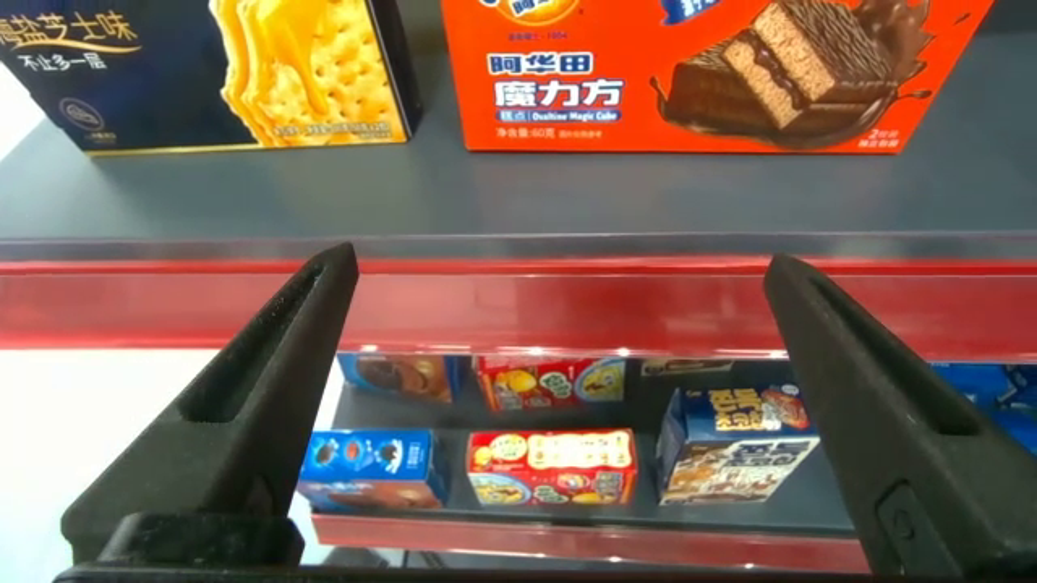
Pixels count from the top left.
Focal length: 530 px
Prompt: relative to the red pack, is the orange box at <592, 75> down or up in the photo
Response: up

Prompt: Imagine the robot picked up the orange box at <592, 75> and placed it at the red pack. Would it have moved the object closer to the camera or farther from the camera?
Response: farther

